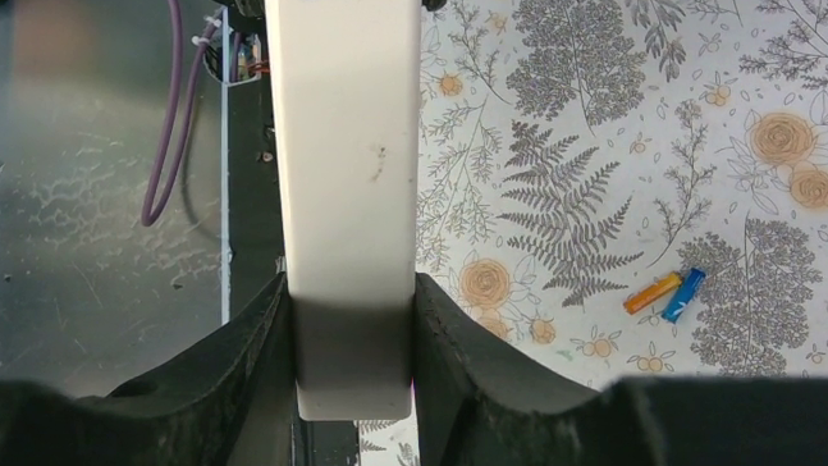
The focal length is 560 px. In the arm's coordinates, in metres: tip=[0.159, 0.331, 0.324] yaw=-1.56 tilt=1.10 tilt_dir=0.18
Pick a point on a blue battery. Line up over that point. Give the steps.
Blue battery: at (696, 275)
Spot straight below the gripper: (354, 282)
Error right in the image ≈ 0.150 m
Error up in the image ≈ 0.021 m
Image right, in the arm's axes = (cos(yaw), sin(yaw)) = (cos(-1.56), sin(-1.56)) = (0.011, -1.000)
Image up, in the arm's axes = (-sin(yaw), cos(yaw)) = (1.000, 0.011)
Move = error right · image right + error up · image up = 0.150 · (0.011, -1.000) + 0.021 · (1.000, 0.011) = (0.023, -0.150) m
Target = tip + move = (0.159, 0.331) + (0.023, -0.150) = (0.182, 0.181) m
Distance to move = √(0.023² + (-0.150)²) = 0.152 m
Lined up already (within 0.02 m)? 0.152 ≥ 0.02, so no
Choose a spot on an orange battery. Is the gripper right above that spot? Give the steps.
Orange battery: at (640, 301)
Spot straight below the gripper: (354, 282)
Error right in the image ≈ 0.112 m
Error up in the image ≈ 0.004 m
Image right, in the arm's axes = (cos(yaw), sin(yaw)) = (cos(-1.56), sin(-1.56)) = (0.011, -1.000)
Image up, in the arm's axes = (-sin(yaw), cos(yaw)) = (1.000, 0.011)
Move = error right · image right + error up · image up = 0.112 · (0.011, -1.000) + 0.004 · (1.000, 0.011) = (0.005, -0.112) m
Target = tip + move = (0.159, 0.331) + (0.005, -0.112) = (0.164, 0.219) m
Distance to move = √(0.005² + (-0.112)²) = 0.112 m
Lined up (within 0.02 m)? 0.112 ≥ 0.02, so no
